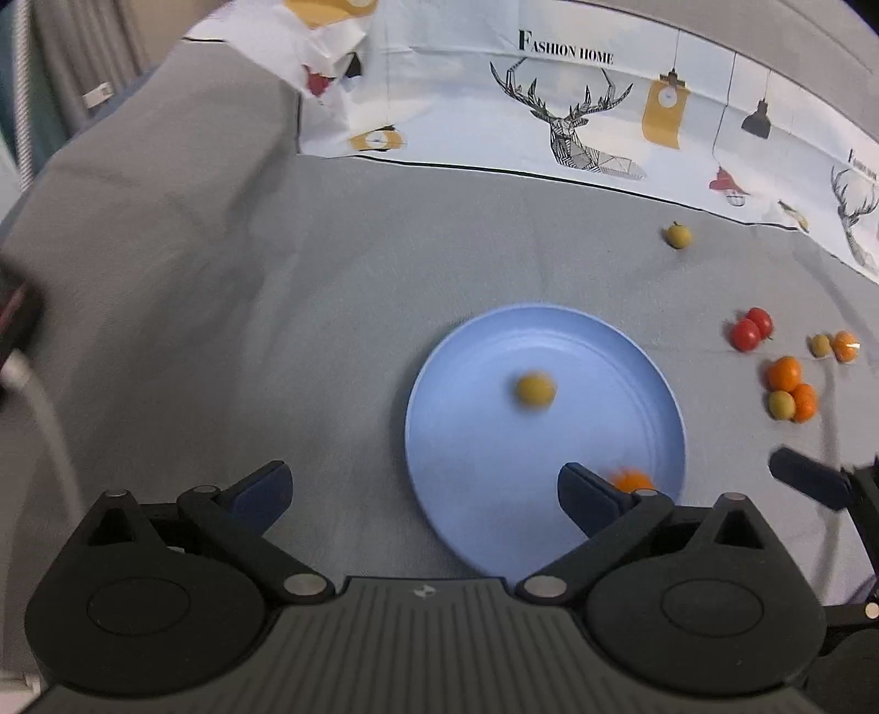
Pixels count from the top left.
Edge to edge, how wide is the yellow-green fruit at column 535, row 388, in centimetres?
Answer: About 2.8 cm, judging by the image.
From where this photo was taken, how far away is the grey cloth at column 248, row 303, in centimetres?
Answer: The camera is 28.3 cm from the grey cloth at column 248, row 303.
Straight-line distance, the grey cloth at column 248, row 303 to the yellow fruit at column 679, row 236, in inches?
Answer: About 16.1 in, straight-line.
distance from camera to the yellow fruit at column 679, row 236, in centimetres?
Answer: 34.9 cm, roughly.
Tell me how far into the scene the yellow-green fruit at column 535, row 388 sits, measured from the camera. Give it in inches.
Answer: Somewhere near 10.4 in.
